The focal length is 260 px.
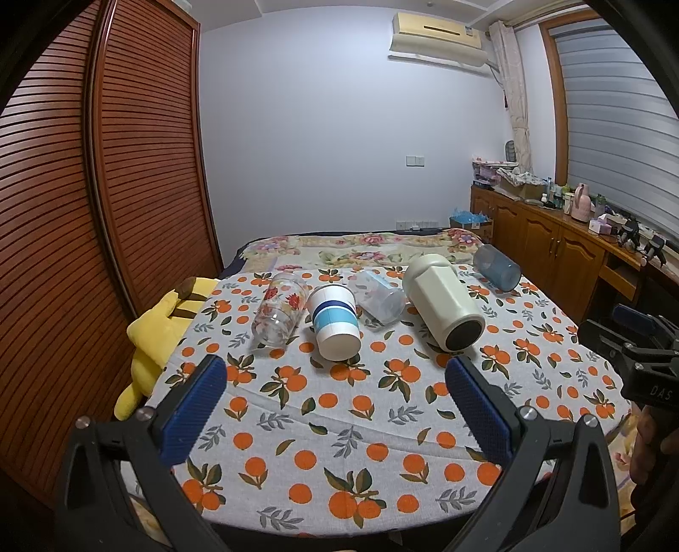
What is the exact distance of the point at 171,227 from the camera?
0.885m

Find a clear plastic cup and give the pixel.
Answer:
(380, 295)

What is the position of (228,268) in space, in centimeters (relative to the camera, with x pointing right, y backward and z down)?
(-53.2, -120.5, -7.1)

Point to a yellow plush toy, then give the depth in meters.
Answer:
(157,336), 0.469 meters

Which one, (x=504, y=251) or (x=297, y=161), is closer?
(x=504, y=251)

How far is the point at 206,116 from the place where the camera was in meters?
1.720

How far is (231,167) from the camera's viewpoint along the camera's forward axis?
1978mm

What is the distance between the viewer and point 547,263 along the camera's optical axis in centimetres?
128.4

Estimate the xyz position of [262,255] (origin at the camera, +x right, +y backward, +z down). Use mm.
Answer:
(-389, -1317, -141)

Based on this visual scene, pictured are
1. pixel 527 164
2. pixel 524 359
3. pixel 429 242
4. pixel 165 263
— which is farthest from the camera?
pixel 527 164

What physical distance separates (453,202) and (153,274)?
2439 mm

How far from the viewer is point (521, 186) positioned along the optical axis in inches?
57.49

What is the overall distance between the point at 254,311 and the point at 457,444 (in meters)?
0.360

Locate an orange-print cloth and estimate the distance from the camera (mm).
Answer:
[340,425], 239 mm

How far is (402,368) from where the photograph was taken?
0.305 meters

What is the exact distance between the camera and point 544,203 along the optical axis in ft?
4.616

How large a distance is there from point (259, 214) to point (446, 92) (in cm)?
206.7

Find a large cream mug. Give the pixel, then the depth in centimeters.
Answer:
(441, 308), 31.1 centimeters

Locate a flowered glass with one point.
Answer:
(280, 314)

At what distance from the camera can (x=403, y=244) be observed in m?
1.419

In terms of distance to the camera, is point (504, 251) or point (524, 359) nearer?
point (524, 359)

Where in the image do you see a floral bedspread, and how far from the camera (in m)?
(361,249), 1.384 m

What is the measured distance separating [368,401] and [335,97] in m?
2.230
